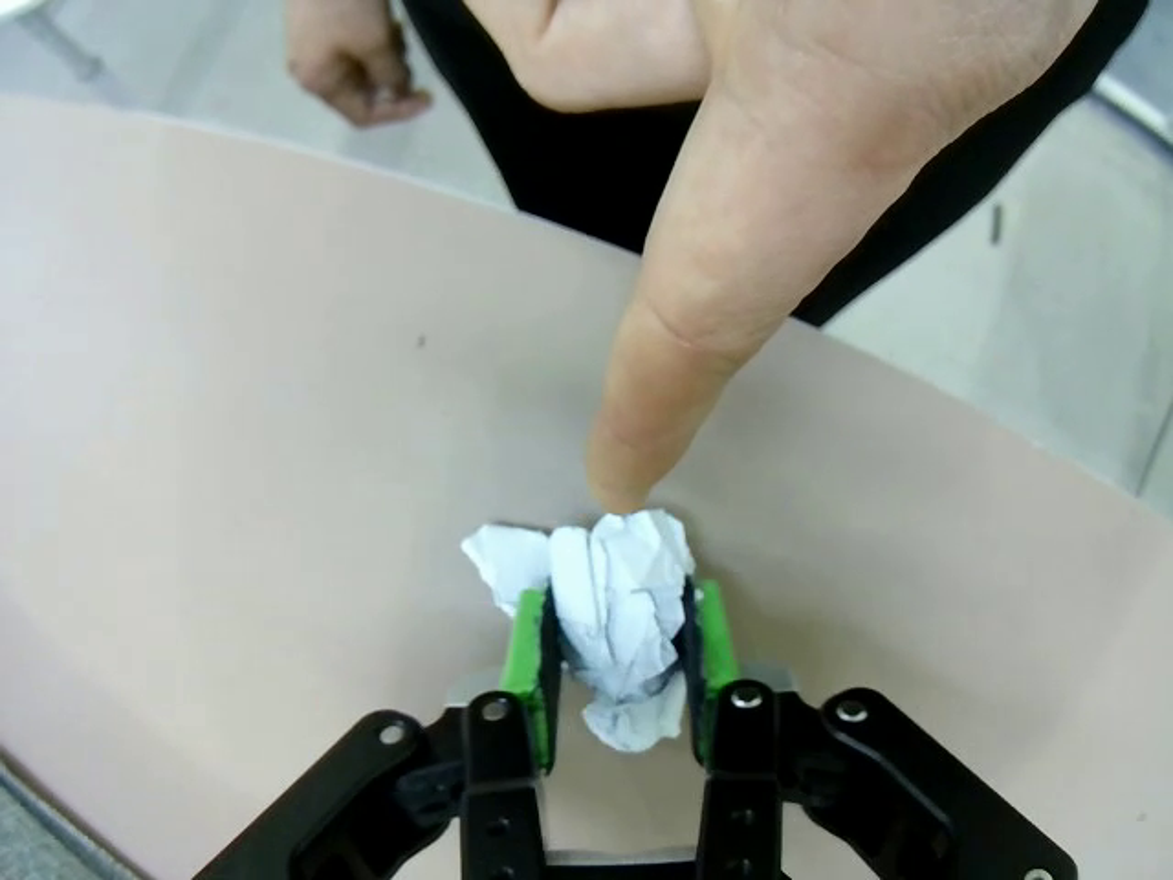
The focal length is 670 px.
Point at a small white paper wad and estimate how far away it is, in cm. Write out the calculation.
Position in the image: (614, 607)
Opposite edges: (574, 527), (594, 734)
Size in the image = √((594 - 574)² + (734 - 527)²) = 208 px
Real size ≈ 5.1 cm
Distance from the camera = focal length · real size / size in the image = 670 · 5.1 / 208 = 16.4 cm
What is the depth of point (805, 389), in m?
0.175
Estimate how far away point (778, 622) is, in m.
0.170
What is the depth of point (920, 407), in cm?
17.1
